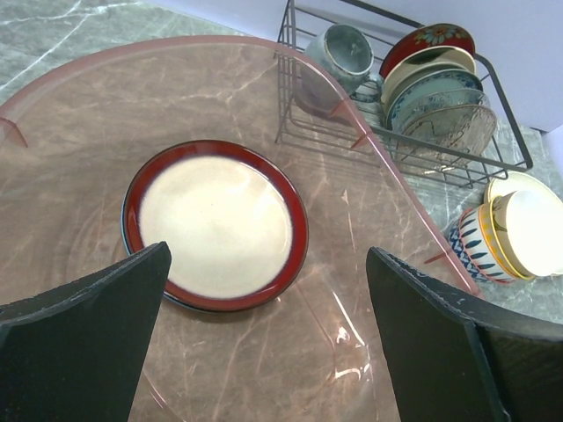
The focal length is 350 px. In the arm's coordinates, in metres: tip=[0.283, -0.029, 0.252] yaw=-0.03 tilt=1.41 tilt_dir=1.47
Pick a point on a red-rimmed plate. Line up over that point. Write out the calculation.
Red-rimmed plate: at (227, 213)
Spot straight below the gripper: (184, 339)
Error right in the picture ≈ 0.023 m
Error up in the picture ≈ 0.133 m
Picture right, in the arm's axes = (cos(yaw), sin(yaw)) = (cos(-0.03), sin(-0.03)) = (1.000, -0.030)
Picture up, in the arm's axes = (-sin(yaw), cos(yaw)) = (0.030, 1.000)
Move = error right × picture right + error up × picture up = 0.023 × (1.000, -0.030) + 0.133 × (0.030, 1.000) = (0.027, 0.132) m
Target = tip + move = (0.283, -0.029) + (0.027, 0.132) = (0.310, 0.103) m
Distance to move = √(0.027² + 0.132²) = 0.135 m
Lined up to begin with (within 0.02 m)? 0.135 ≥ 0.02, so no
